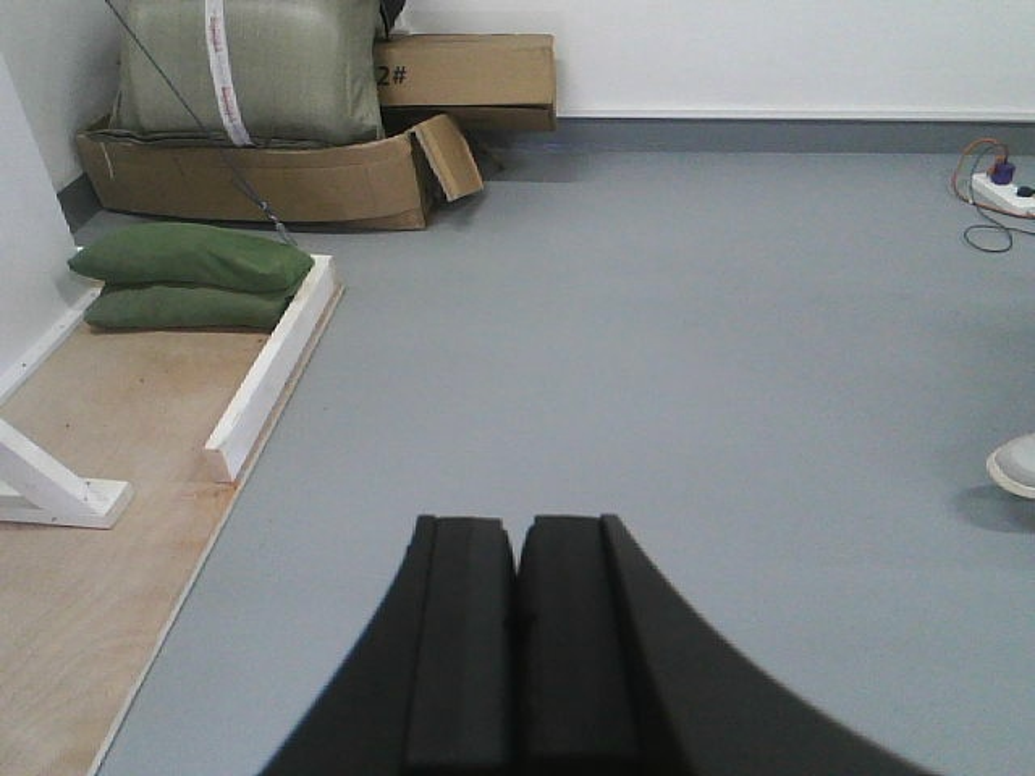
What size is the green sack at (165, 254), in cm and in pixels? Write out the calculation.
Real span ≈ 47.4 cm
Edge pixels: (82, 249), (313, 263)
Span in pixels = √((313 - 82)² + (263 - 249)²) = 231 px
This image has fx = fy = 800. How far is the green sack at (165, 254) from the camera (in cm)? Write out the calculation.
Depth = focal length × real span / span in pixels = 800 × 47.4 / 231 = 164.2 cm
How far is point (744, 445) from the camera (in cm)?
144.9
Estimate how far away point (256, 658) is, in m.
1.122
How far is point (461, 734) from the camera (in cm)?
9.1
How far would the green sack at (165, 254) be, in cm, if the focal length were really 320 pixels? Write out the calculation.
Depth = focal length × real span / span in pixels = 320 × 47.4 / 231 = 65.7 cm
